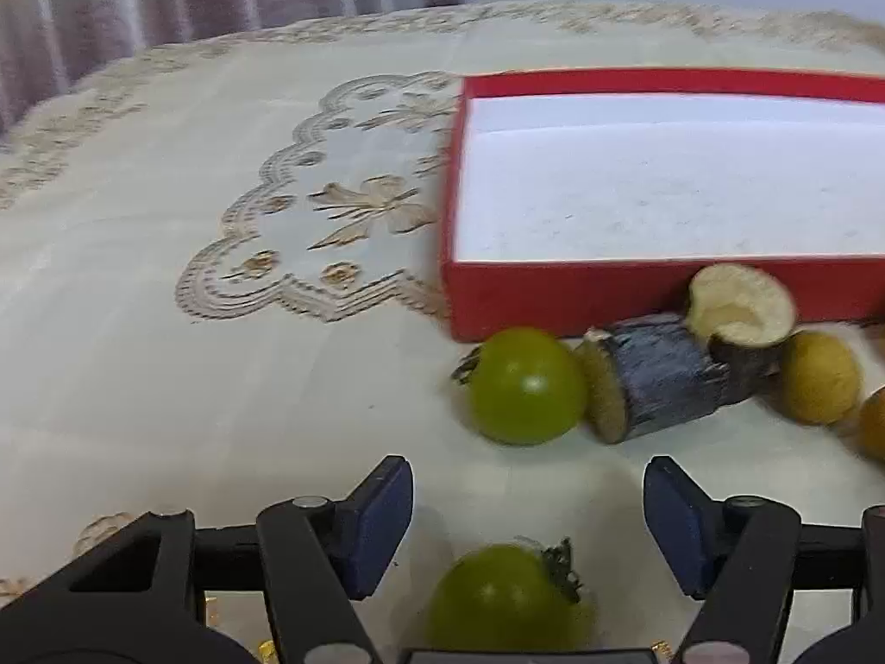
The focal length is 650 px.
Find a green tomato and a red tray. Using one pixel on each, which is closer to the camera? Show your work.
Green tomato: pixel (526, 386), depth ≈ 18.0 cm
Red tray: pixel (588, 199), depth ≈ 29.9 cm
Depths: 18.0 < 29.9
Closer: green tomato
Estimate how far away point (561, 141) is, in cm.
34.7
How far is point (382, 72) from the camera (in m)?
0.464
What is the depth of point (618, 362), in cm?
17.8
